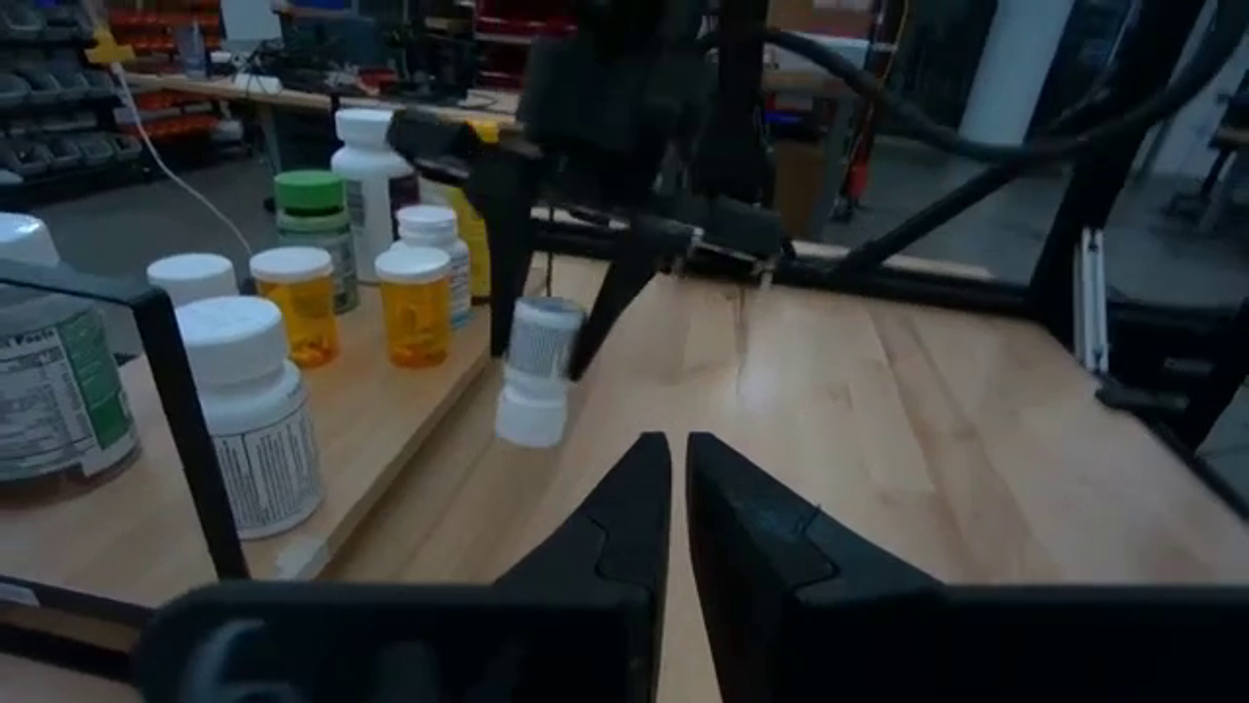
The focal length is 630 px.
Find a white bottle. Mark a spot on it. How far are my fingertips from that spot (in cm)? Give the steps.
Where the fingertips would meet: pixel (687, 468), depth ≈ 11.0 cm
White bottle: pixel (248, 383), depth ≈ 24.6 cm
Forward = object depth - fingertip depth = 24.6 - 11.0 = 13.6 cm
Right of the fingertips ≈ -15.9 cm
Down from the fingertips ≈ -0.9 cm
Total distance = √(forward² + right² + down²) = √(13.6² + (-15.9)² + (-0.9)²) = 20.9 cm
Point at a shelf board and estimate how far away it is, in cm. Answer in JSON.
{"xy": [110, 543], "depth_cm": 26.2}
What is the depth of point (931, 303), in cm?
72.0
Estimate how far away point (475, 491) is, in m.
0.377
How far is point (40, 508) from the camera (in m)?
0.275
